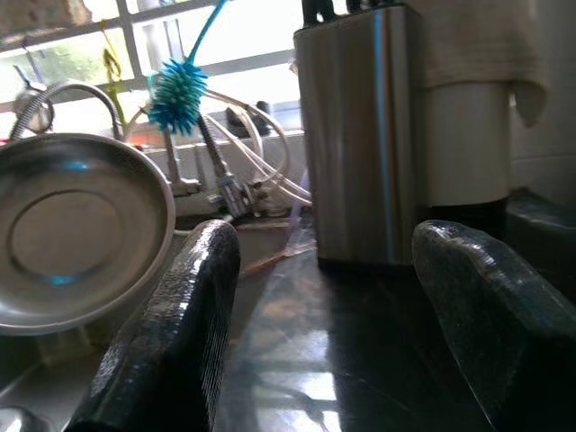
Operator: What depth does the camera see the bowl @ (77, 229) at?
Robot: ~373 millimetres.
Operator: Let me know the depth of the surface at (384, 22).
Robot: ~297 millimetres.
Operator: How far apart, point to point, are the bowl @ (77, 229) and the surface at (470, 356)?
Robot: ~394 millimetres.
